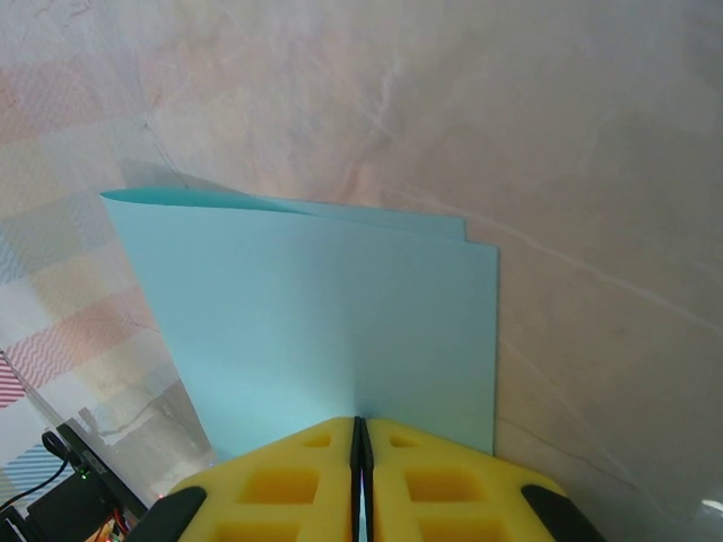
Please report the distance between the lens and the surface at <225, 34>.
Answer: 6.7 cm.
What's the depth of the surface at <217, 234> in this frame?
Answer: The depth is 8.9 cm.
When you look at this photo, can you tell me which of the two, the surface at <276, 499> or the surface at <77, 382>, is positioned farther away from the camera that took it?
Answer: The surface at <77, 382>, by depth.
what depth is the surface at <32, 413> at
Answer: Roughly 68.9 cm.
